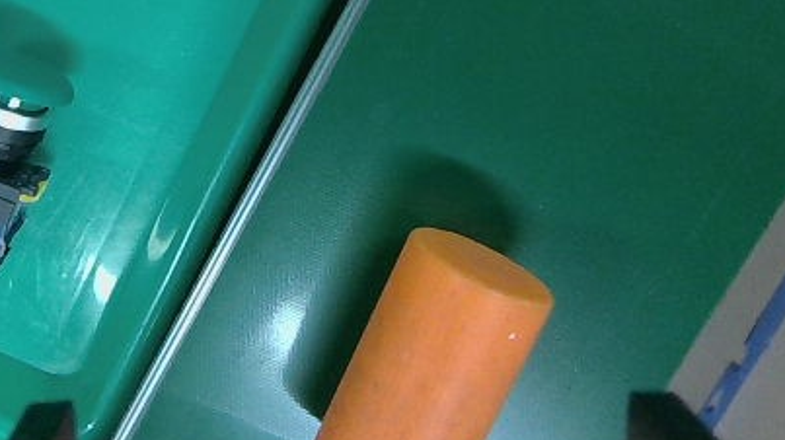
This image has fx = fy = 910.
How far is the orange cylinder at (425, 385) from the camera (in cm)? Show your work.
Actual span ≈ 4.4 cm
Endpoints: (357, 351), (494, 419)
Span in the image = sqrt((494 - 357)^2 + (419 - 351)^2) = 153 px
Depth = focal length * actual span / span in the image = 910 * 4.4 / 153 = 26.2 cm
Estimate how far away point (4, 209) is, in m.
0.32
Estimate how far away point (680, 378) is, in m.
0.38
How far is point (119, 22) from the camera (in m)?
0.34
